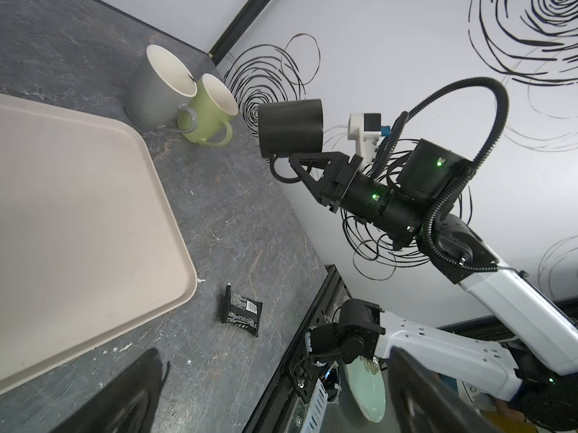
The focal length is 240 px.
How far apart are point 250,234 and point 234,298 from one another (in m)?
0.158

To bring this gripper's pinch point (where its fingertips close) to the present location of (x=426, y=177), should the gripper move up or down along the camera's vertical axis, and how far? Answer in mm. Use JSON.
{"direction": "up", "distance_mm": 97}

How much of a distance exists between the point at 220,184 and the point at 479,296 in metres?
0.454

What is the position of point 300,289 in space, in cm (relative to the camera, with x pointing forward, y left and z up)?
(57.1, -2.6, -16.1)

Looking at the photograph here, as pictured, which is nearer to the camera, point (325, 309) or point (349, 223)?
point (325, 309)

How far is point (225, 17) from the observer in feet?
2.242

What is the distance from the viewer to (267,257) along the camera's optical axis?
522mm

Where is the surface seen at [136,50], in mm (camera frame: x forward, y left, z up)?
(472, 305, 310)

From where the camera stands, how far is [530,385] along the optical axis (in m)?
0.336

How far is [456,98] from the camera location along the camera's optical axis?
1.910 ft

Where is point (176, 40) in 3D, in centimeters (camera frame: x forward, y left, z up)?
(62.0, 29.3, 42.8)

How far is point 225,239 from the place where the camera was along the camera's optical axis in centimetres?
44.2

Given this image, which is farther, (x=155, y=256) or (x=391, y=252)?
(x=391, y=252)

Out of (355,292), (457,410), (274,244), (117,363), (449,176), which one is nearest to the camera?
(457,410)

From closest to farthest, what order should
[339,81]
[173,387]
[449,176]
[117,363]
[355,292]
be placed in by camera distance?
[117,363]
[173,387]
[449,176]
[339,81]
[355,292]

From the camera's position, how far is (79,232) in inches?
10.14

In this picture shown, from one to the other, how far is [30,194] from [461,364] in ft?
1.908

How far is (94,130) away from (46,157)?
0.254 ft

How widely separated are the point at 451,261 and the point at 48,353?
433 millimetres

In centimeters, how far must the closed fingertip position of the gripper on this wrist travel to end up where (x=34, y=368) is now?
23.8

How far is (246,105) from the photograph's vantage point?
783 millimetres

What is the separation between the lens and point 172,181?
401 millimetres

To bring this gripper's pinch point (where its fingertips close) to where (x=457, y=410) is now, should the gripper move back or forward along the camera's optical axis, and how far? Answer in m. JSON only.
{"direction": "back", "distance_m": 0.030}

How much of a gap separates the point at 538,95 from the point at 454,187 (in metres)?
0.437

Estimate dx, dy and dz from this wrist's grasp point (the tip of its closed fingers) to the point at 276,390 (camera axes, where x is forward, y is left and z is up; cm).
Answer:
(29.0, 1.4, -20.9)

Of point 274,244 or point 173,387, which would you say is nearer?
point 173,387

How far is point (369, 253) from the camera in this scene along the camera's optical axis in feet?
2.402
